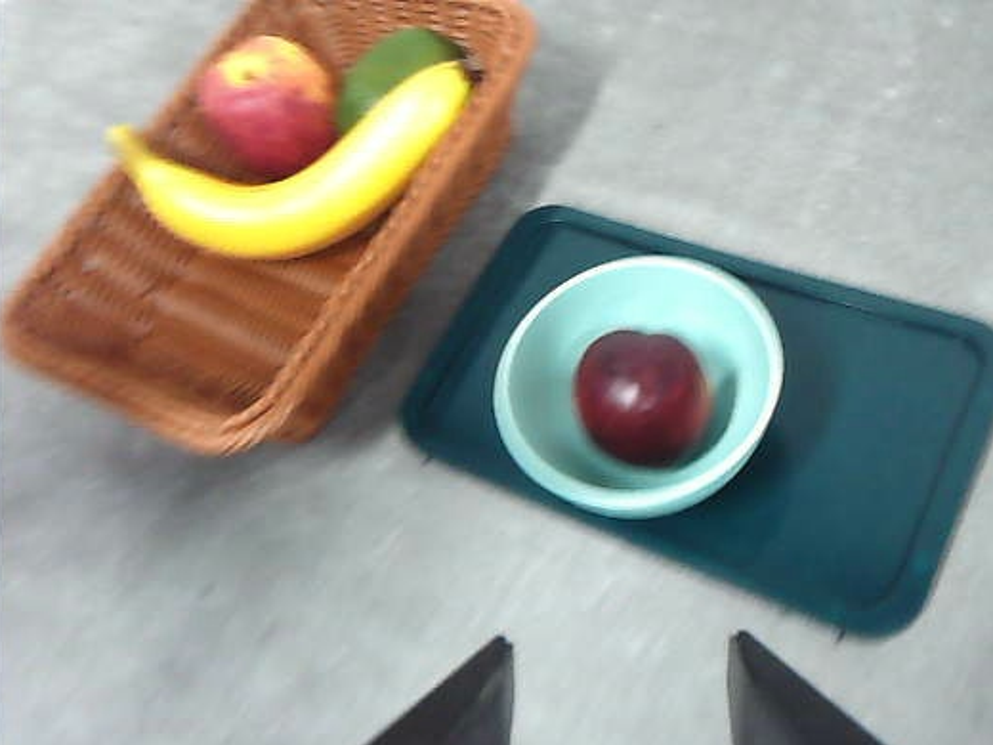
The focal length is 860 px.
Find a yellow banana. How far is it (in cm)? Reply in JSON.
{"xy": [298, 191], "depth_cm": 45.2}
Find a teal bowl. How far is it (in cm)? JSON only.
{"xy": [535, 430], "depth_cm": 37.4}
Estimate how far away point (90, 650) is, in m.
0.42
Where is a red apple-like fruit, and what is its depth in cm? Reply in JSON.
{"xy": [268, 100], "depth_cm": 45.9}
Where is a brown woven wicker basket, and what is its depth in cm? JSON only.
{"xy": [172, 335], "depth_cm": 48.7}
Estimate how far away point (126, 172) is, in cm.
46.4
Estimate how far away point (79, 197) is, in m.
0.56
